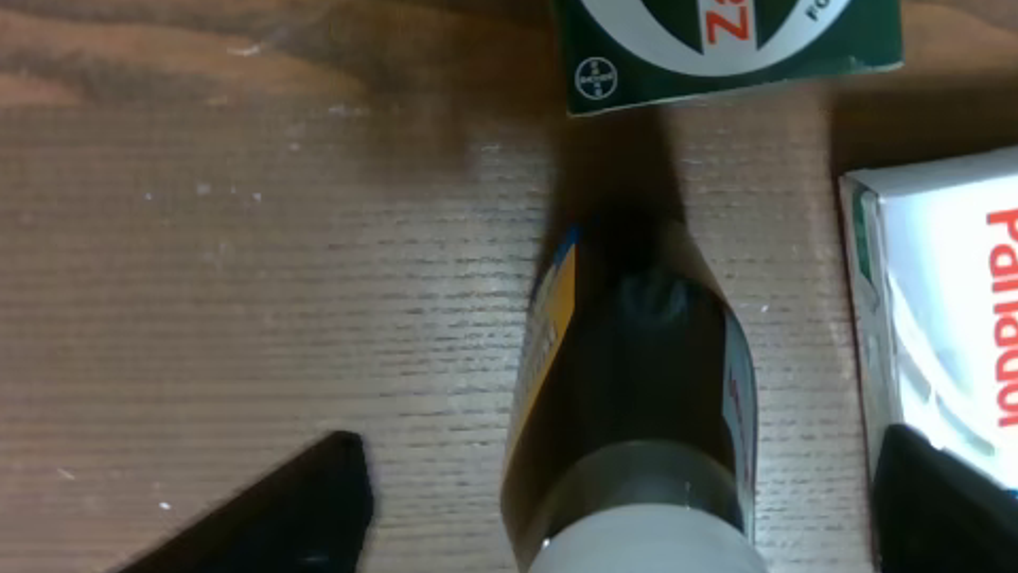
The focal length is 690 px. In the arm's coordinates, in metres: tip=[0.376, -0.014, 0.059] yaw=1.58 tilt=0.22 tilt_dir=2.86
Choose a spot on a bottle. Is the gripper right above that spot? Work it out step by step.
Bottle: at (630, 448)
Where the gripper would land: (583, 292)
Offset right in the image ≈ 0.003 m
Offset up in the image ≈ 0.011 m (as if seen from straight overhead; perspective puts the point's pixel below the landing spot)
Image right, in the arm's axes = (cos(yaw), sin(yaw)) = (cos(1.58), sin(1.58)) = (-0.009, 1.000)
Image up, in the arm's axes = (-sin(yaw), cos(yaw)) = (-1.000, -0.009)
Move = offset right × image right + offset up × image up = 0.003 × (-0.009, 1.000) + 0.011 × (-1.000, -0.009) = (-0.011, 0.003) m
Target = tip + move = (0.376, -0.014) + (-0.011, 0.003) = (0.365, -0.011) m
Distance to move = √((-0.011)² + 0.003²) = 0.011 m
Lined up (within 0.02 m)? 0.011 < 0.02, so yes
